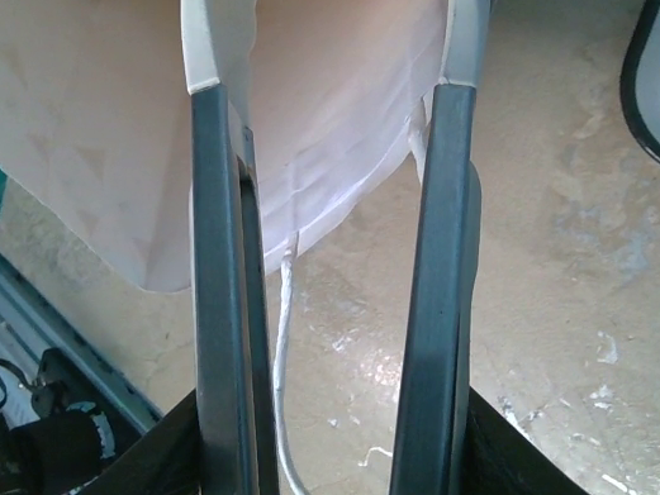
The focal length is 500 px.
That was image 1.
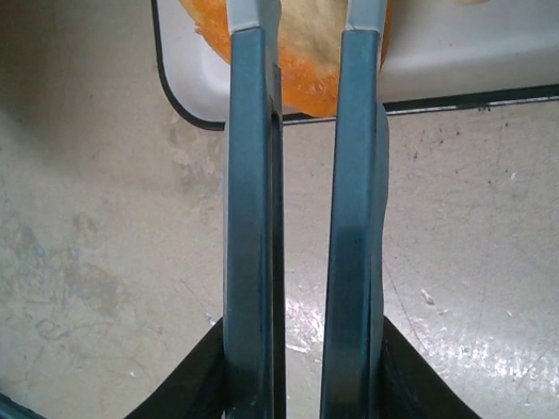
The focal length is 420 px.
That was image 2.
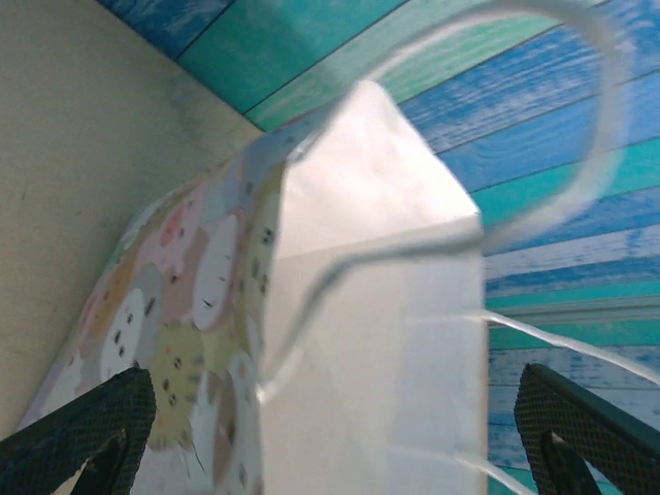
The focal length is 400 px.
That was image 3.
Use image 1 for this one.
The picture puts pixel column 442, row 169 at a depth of 8.1 centimeters.
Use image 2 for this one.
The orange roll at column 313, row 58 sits 17.0 centimeters from the camera.
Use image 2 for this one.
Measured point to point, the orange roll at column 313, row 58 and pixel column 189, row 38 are 11.4 centimeters apart.
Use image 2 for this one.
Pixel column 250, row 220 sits 8.0 centimeters from the camera.
